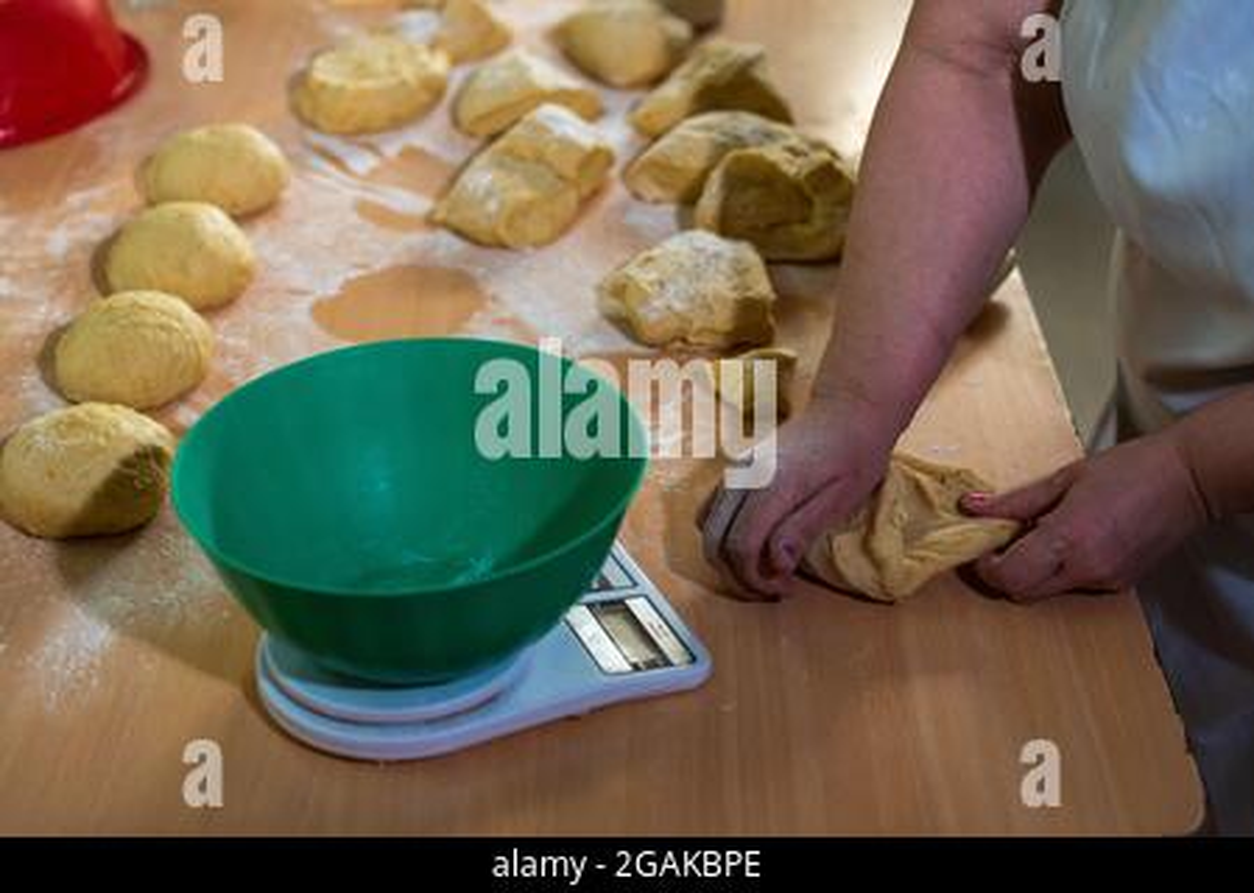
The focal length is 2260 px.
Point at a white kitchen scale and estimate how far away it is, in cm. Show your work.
Pixel: (504, 693)
Endpoints: (275, 721), (694, 637)
Size in the image = √((694 − 275)² + (721 − 637)²) = 427 px
True size ≈ 20.8 cm
Depth = focal length × true size / size in the image = 2260 × 20.8 / 427 = 110.1 cm
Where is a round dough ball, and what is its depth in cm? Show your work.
Pixel: (135, 350)
Endpoints: (57, 364), (210, 339)
Size in the image = √((210 − 57)² + (364 − 339)²) = 155 px
True size ≈ 9.2 cm
Depth = focal length × true size / size in the image = 2260 × 9.2 / 155 = 134.1 cm
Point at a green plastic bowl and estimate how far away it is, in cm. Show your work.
Pixel: (403, 503)
Endpoints: (174, 503), (627, 503)
Size in the image = 627 − 174 = 453 px
True size ≈ 22.7 cm
Depth = focal length × true size / size in the image = 2260 × 22.7 / 453 = 113.2 cm
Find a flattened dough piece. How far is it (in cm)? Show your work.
Pixel: (909, 534)
Endpoints: (819, 576), (990, 489)
Size in the image = √((990 − 819)² + (576 − 489)²) = 192 px
True size ≈ 10.0 cm
Depth = focal length × true size / size in the image = 2260 × 10.0 / 192 = 117.7 cm
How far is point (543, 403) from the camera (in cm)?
111.3
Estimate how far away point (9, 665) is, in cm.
113.7
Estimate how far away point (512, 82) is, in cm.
163.2
